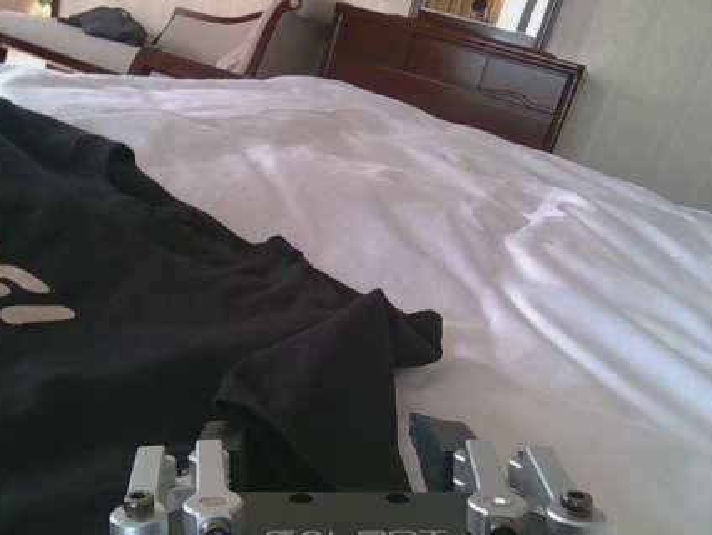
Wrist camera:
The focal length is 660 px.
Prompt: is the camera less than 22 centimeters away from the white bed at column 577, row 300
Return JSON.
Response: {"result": false}

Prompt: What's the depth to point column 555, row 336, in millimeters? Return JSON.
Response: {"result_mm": 465}

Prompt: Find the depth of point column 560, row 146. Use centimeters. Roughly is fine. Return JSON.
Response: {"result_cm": 331}

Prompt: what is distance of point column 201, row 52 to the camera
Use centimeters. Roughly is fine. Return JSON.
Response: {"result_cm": 369}

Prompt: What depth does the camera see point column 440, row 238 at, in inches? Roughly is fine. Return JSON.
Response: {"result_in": 23}

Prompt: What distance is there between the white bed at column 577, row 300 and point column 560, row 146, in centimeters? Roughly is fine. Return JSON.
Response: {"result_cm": 296}

